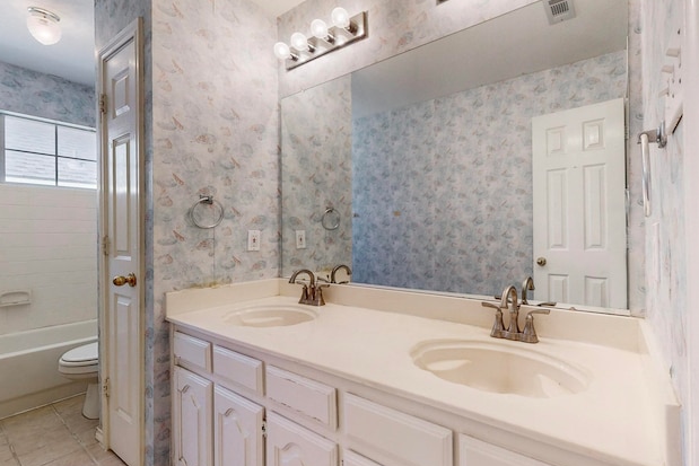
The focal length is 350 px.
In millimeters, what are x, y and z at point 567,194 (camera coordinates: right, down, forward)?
(751, -133, 1206)

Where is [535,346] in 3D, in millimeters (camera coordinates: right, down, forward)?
(579, 354, 1090)

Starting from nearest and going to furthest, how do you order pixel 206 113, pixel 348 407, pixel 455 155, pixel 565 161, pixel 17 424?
pixel 348 407 → pixel 565 161 → pixel 455 155 → pixel 206 113 → pixel 17 424

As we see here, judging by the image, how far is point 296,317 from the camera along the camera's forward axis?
1.76m

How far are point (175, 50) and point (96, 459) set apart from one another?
2.09 m

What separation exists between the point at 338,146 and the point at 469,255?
36.6 inches

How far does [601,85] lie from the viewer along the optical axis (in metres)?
1.15

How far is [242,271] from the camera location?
1.93 metres

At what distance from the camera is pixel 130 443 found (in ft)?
5.68

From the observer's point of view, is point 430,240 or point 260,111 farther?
point 260,111

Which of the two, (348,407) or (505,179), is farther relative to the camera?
(505,179)

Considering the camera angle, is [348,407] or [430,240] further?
[430,240]

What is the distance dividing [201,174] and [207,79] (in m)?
0.48

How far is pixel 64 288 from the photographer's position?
9.63 ft

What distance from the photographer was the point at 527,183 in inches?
51.1

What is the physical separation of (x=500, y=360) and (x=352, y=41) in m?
1.59

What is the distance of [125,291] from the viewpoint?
1.76 meters

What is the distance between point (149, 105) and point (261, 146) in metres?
0.59

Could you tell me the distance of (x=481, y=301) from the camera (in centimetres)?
132

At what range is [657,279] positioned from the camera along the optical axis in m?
0.80

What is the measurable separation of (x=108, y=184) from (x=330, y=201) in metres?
1.19

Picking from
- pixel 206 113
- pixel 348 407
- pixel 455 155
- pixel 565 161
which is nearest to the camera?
pixel 348 407

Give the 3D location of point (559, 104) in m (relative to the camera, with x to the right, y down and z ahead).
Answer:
(0.74, -0.45, 1.23)
